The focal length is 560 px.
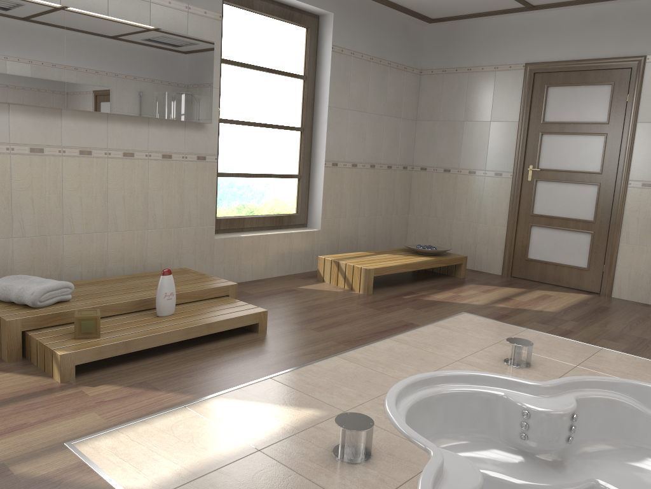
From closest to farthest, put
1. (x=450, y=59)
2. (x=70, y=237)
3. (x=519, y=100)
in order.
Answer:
(x=70, y=237), (x=519, y=100), (x=450, y=59)

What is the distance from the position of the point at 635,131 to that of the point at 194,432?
4562 millimetres

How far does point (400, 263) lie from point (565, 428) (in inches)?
93.6

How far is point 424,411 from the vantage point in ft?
9.43

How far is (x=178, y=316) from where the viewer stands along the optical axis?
10.8ft

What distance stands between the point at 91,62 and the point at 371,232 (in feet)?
11.1

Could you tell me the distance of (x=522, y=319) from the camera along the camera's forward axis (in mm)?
4203

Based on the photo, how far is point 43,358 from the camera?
2723mm

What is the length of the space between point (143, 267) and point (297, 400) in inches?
80.0

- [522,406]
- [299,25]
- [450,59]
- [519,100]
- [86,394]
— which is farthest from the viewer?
[450,59]

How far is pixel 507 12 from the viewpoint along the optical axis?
17.8ft

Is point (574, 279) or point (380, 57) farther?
point (380, 57)

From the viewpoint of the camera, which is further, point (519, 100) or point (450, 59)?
point (450, 59)

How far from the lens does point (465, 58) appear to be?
5.97m

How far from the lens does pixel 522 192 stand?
5.68 meters

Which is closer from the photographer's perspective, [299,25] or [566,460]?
[566,460]

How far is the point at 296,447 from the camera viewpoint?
217 cm

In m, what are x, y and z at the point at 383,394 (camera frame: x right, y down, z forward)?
(0.28, 0.72, 2.71)

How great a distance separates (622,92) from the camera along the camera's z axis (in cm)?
501

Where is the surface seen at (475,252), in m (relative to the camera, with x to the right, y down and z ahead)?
(1.62, 0.09, 6.06)

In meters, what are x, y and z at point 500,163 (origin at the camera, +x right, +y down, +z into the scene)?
(1.80, -0.83, 5.80)

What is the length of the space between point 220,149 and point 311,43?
1.42 m

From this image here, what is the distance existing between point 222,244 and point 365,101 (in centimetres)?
219
